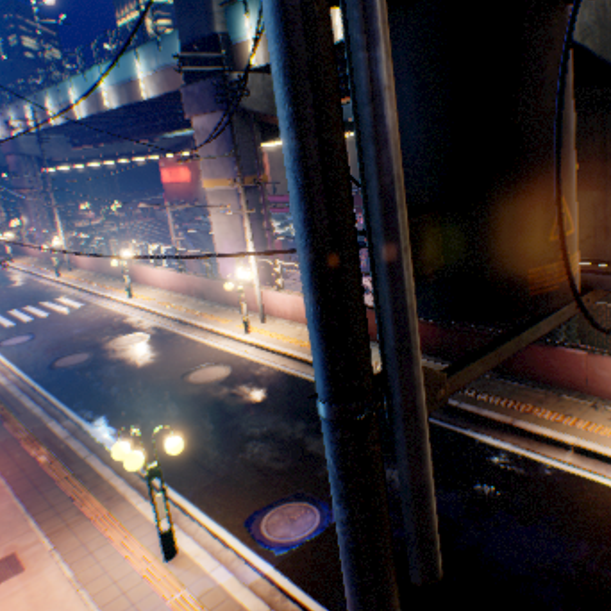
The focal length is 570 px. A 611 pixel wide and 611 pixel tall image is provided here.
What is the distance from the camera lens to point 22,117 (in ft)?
152

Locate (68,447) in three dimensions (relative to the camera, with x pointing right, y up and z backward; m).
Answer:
(-5.45, -3.23, -14.28)

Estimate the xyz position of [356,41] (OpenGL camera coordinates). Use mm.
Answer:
(156, 798, -1653)

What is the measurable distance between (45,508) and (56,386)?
7.51m

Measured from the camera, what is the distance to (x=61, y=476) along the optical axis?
13036 millimetres

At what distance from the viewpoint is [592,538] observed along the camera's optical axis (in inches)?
350

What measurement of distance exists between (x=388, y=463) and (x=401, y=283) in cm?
1055

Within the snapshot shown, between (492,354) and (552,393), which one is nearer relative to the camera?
(492,354)

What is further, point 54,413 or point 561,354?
point 54,413

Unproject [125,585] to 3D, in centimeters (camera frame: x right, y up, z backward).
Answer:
(-271, -425, -953)

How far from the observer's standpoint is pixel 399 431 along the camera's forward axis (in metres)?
2.02

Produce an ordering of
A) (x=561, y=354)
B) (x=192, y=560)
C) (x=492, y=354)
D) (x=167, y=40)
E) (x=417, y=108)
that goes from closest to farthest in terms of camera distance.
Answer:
(x=417, y=108) → (x=492, y=354) → (x=192, y=560) → (x=561, y=354) → (x=167, y=40)

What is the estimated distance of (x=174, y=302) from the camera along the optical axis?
85.5 feet

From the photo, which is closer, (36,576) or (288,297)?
(36,576)

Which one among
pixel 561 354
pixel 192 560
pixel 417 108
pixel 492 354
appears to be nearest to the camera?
pixel 417 108

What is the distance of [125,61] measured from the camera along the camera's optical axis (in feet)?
99.6

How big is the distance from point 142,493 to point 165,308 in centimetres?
1394

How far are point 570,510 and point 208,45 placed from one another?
2110 centimetres

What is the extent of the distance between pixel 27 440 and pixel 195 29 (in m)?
17.1

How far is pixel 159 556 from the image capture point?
10.0m

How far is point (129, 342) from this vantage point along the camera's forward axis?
22176 mm

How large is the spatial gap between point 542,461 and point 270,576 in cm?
545

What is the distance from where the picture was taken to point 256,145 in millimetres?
23879
